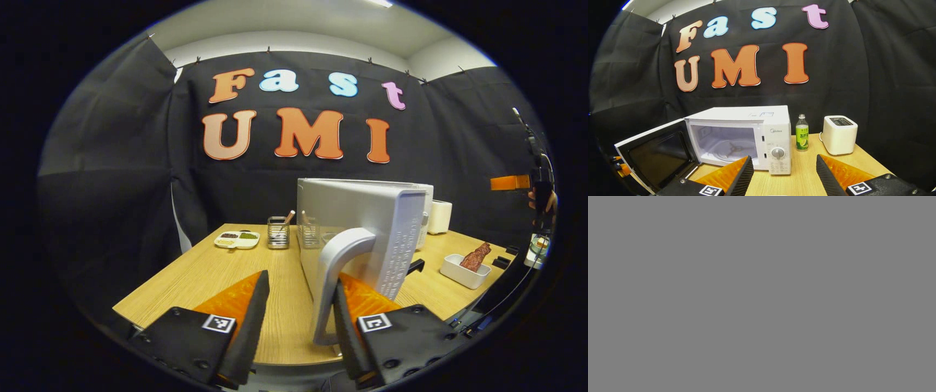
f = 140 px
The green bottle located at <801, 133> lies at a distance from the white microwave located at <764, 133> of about 265 mm.
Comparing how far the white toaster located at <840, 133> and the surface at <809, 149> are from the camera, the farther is the surface at <809, 149>.
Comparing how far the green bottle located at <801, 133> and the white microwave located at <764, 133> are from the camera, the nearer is the white microwave.
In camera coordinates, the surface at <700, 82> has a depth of 987 mm.
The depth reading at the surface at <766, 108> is 624 mm.
